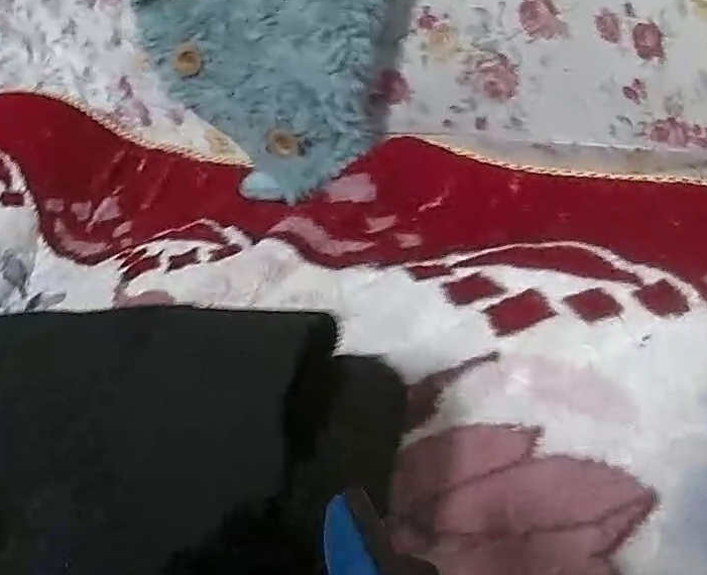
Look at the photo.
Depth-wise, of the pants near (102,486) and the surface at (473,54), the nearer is the pants near (102,486).
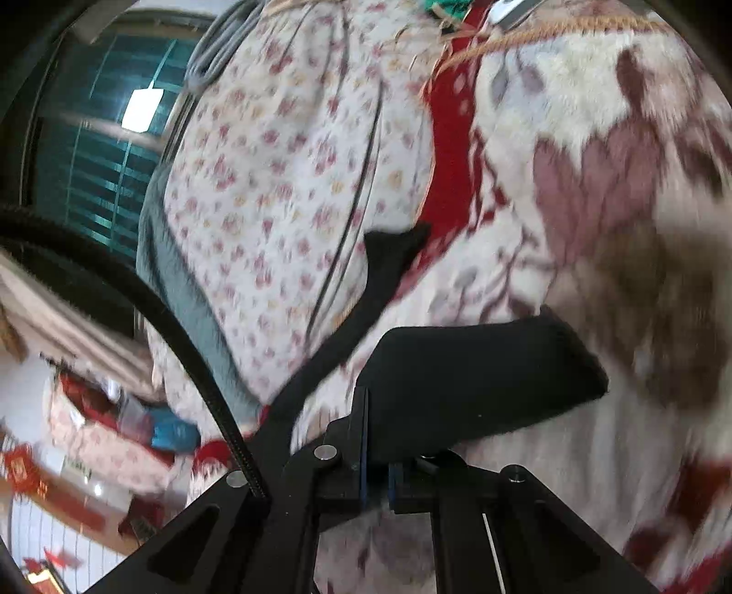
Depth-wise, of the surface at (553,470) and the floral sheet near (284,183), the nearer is the surface at (553,470).
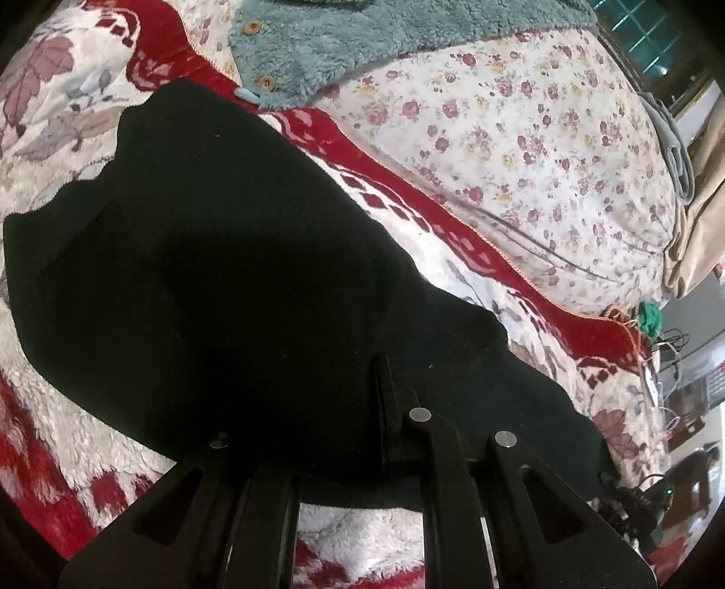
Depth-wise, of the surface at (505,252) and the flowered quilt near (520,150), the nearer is the flowered quilt near (520,150).
